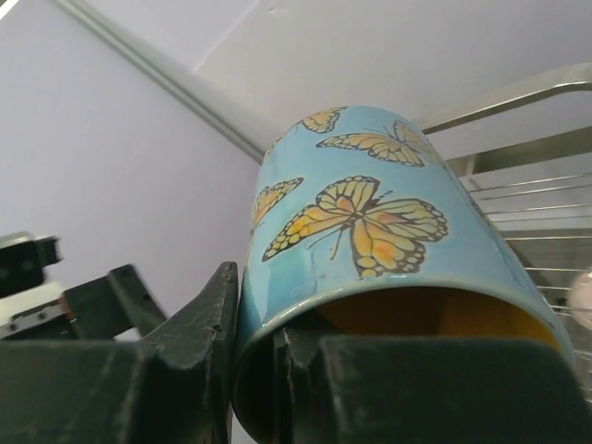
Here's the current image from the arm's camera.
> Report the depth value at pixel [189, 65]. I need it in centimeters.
about 80.5 centimeters
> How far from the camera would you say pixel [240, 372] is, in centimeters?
about 9.6 centimeters
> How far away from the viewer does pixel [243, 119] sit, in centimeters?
about 88.9 centimeters
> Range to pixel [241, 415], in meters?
about 0.103 meters
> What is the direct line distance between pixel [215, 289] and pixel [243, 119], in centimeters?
about 81.9 centimeters
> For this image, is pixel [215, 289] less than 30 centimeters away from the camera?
yes
